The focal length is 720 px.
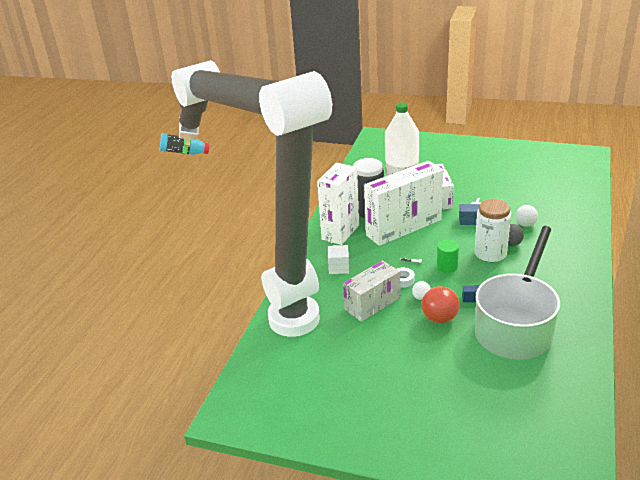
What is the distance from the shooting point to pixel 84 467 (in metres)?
2.384

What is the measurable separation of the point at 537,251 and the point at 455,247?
19.6 centimetres

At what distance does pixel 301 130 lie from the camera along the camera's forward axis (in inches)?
49.34

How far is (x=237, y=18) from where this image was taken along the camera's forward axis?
15.317 feet

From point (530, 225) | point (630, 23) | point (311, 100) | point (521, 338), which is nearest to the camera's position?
point (311, 100)

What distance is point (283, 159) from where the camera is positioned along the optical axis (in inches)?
51.32

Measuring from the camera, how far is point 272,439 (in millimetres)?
1369

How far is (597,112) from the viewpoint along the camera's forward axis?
14.057 feet

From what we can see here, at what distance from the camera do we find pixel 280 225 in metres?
1.425

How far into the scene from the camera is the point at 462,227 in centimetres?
191.0

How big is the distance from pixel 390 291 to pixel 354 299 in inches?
3.73

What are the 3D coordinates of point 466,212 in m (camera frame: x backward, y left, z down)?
(-1.895, -0.385, -0.072)

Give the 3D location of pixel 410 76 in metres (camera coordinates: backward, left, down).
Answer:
(-4.589, -0.576, -1.041)

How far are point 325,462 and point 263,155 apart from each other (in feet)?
9.658

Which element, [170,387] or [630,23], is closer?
[170,387]

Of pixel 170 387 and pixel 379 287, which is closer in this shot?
pixel 379 287

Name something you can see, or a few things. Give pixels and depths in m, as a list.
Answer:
- bottle (179, 145): 1.872 m

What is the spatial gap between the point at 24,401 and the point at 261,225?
1.352 m
